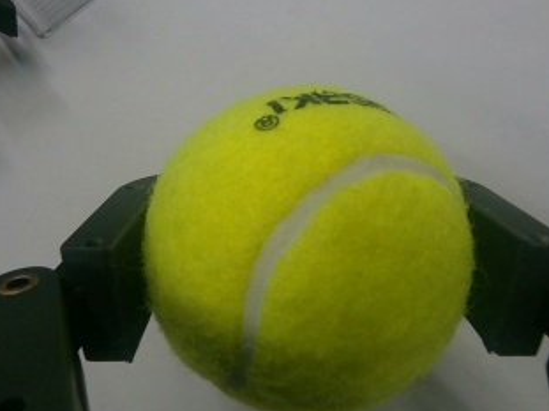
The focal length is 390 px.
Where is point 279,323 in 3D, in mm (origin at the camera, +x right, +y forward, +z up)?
(1, 59, -18)

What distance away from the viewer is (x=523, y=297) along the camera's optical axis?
0.073 meters

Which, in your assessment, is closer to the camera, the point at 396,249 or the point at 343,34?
the point at 396,249

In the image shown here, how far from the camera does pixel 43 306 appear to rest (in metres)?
0.063

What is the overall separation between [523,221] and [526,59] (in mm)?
133

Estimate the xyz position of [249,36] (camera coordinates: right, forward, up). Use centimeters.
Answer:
(-1.5, 23.0, 10.2)

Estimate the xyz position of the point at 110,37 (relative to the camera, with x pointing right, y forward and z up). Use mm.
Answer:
(-117, 270, 119)

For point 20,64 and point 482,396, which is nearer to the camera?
point 482,396

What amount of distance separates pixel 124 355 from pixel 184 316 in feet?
0.068

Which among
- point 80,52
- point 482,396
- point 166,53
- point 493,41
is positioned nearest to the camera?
point 482,396

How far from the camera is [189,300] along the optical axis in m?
0.064

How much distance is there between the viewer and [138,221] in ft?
0.263

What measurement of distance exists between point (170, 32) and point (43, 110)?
99 mm

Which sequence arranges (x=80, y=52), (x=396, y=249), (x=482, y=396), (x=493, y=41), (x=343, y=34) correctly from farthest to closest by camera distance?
1. (x=80, y=52)
2. (x=343, y=34)
3. (x=493, y=41)
4. (x=482, y=396)
5. (x=396, y=249)

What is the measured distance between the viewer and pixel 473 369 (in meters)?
0.123

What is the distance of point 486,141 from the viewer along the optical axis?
6.24 inches

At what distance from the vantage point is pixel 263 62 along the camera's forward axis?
0.708ft

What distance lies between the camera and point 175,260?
2.57 inches

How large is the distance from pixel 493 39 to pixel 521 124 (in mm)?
51

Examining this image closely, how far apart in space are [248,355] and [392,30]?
0.632ft

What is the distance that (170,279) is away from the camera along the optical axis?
0.218ft

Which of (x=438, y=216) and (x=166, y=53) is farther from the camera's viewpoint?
(x=166, y=53)

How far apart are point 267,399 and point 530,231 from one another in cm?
5.8
